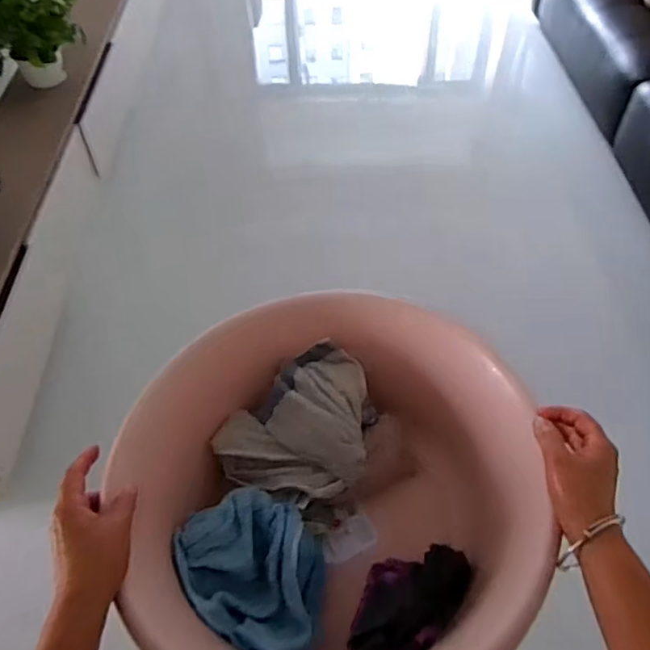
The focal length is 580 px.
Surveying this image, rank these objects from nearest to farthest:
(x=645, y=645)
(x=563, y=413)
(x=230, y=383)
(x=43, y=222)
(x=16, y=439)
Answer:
(x=645, y=645)
(x=563, y=413)
(x=230, y=383)
(x=16, y=439)
(x=43, y=222)

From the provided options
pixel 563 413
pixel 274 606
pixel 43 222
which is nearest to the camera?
pixel 563 413

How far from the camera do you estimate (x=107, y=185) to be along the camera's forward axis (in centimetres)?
225.8

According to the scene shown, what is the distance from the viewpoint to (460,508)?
69.5 cm

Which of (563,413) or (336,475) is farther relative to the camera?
(336,475)

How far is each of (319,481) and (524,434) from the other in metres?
0.23

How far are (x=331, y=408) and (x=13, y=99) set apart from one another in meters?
2.01

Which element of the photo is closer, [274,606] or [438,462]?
[274,606]

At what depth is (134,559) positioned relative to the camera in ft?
1.74

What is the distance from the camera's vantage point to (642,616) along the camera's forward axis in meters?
0.45

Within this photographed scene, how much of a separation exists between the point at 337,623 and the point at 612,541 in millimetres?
287

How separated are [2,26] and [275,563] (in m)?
2.06

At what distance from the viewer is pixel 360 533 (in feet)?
2.33

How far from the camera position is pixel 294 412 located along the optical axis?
67.7cm

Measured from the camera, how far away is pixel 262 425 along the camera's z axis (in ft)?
2.31

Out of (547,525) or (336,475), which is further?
(336,475)

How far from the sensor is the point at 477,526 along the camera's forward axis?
67.2 centimetres

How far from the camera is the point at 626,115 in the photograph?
215.1cm

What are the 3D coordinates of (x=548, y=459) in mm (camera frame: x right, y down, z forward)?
(199, 119, 520)

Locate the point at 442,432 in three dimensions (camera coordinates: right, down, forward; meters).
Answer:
(0.143, 0.129, 0.710)

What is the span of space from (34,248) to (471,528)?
1.58m

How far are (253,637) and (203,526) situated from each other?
11.5cm

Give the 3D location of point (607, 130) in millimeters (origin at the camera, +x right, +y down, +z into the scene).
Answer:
(1147, -789, 2273)
